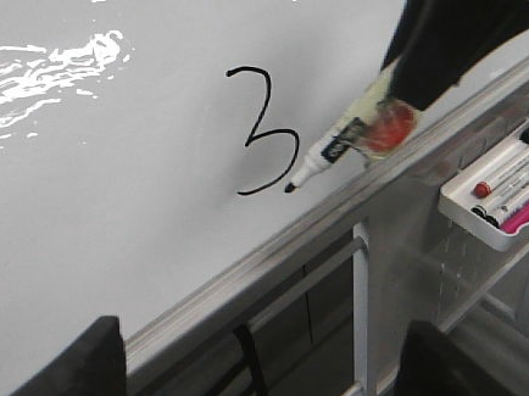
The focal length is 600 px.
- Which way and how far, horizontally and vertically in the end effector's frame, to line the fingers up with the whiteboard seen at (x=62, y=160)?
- left: 4.1 in and down: 1.1 in
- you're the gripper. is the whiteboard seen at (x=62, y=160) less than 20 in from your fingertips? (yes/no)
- yes
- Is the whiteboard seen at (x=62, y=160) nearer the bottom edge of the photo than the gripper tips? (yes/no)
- no
